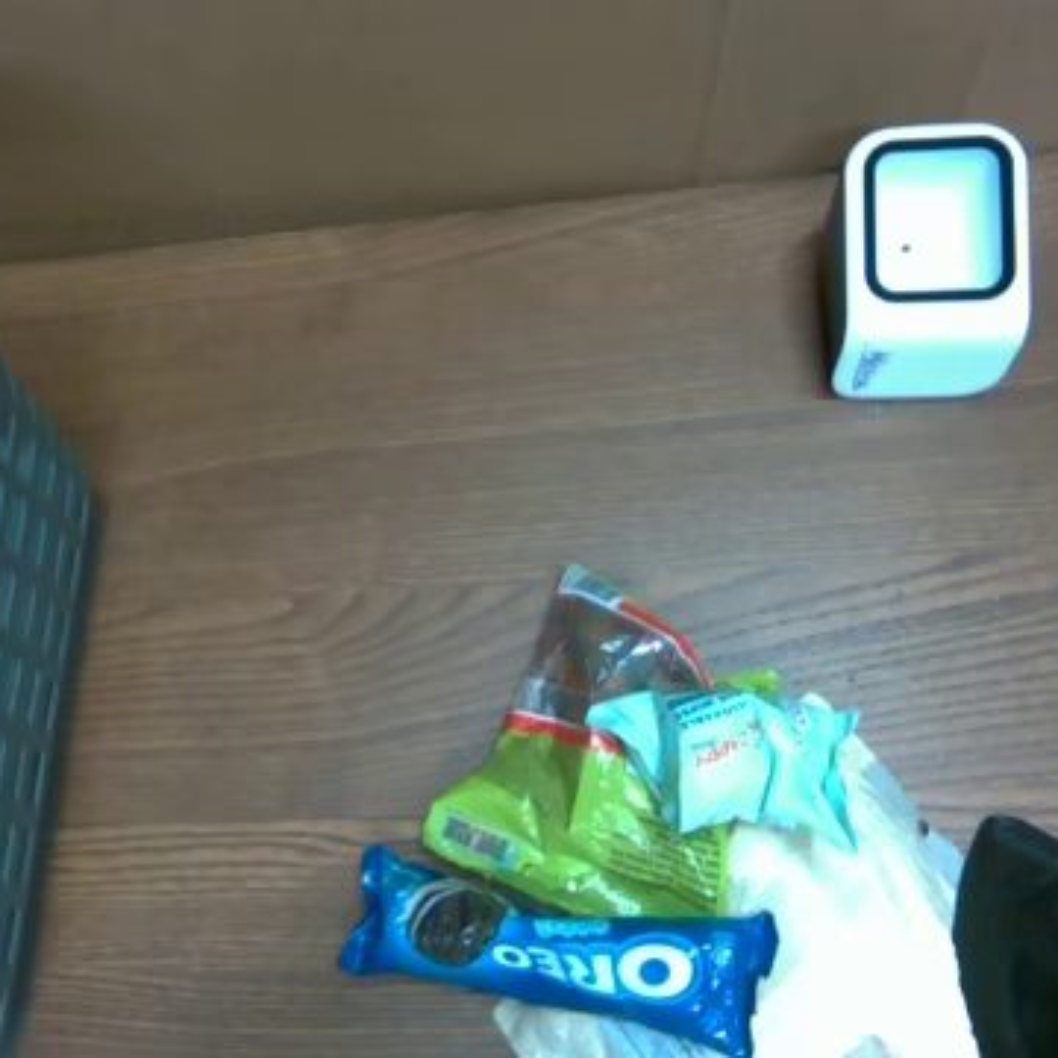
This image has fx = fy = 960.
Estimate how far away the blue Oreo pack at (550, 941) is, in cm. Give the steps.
True span ≈ 17.8 cm
Opposite edges: (361, 900), (758, 986)
Span in pixels = √((758 - 361)² + (986 - 900)²) = 406 px
Distance = focal length × true span / span in pixels = 960 × 17.8 / 406 = 42.1 cm
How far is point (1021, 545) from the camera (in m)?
0.497
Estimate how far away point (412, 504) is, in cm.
55.1
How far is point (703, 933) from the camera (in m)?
0.393
